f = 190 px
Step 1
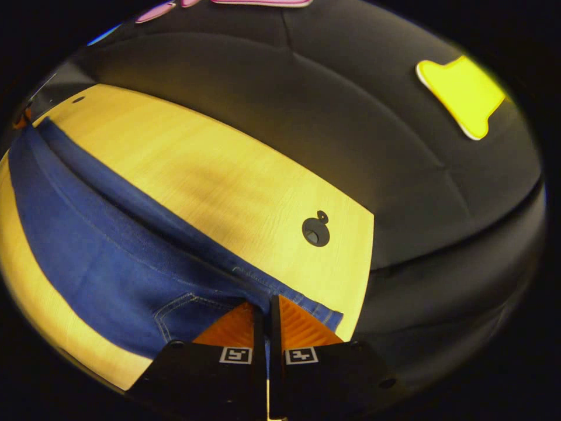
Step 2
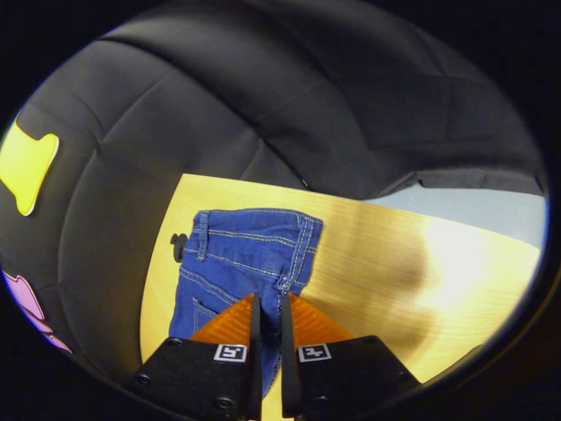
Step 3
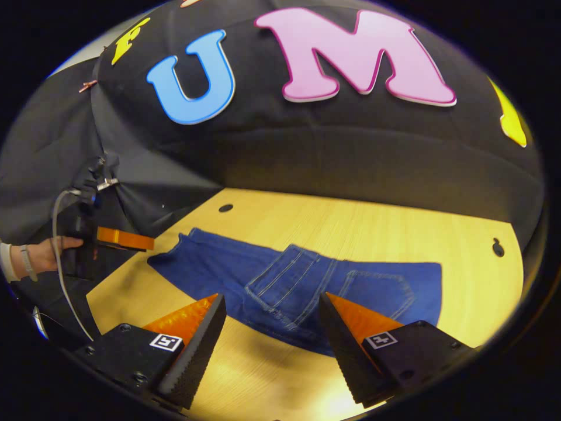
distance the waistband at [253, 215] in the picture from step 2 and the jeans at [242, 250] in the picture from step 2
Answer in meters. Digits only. 0.040
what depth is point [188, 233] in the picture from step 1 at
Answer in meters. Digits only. 0.177
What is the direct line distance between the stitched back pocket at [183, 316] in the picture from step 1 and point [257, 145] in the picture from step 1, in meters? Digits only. 0.333
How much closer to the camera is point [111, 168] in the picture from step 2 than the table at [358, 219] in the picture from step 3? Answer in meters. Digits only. 0.217
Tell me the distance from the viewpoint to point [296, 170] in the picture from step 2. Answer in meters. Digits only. 0.672
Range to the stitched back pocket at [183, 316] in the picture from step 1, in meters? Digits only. 0.129
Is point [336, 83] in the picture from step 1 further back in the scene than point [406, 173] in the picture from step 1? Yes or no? No.
